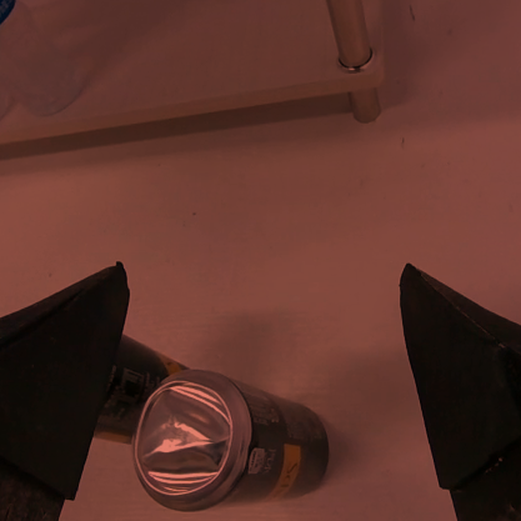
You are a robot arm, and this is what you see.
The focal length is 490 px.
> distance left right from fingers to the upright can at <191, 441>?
left 3.0 centimeters
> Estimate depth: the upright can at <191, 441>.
roughly 20.1 centimeters
